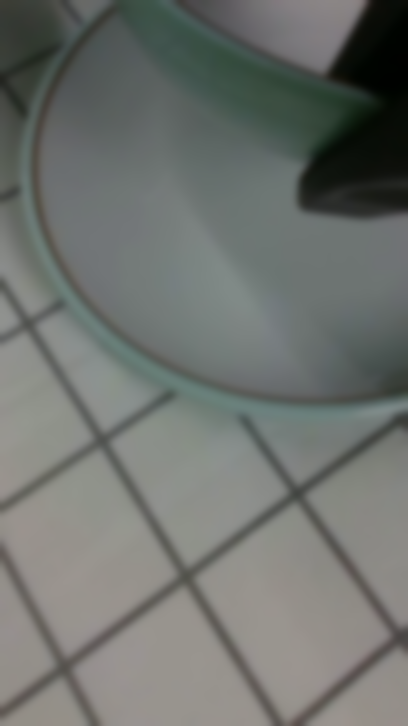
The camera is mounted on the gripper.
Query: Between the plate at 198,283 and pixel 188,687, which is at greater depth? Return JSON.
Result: {"estimate": "plate at 198,283"}
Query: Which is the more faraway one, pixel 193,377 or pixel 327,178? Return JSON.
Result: {"estimate": "pixel 193,377"}
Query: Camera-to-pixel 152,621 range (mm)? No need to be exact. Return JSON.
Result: {"estimate_mm": 137}
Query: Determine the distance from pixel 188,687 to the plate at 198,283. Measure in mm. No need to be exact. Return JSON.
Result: {"estimate_mm": 111}
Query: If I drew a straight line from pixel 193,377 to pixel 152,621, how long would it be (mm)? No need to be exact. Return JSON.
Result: {"estimate_mm": 67}
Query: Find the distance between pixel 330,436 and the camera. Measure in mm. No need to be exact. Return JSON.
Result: {"estimate_mm": 153}
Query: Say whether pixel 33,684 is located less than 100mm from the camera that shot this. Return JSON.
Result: {"estimate": false}
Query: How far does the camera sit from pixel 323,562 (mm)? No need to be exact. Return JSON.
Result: {"estimate_mm": 142}
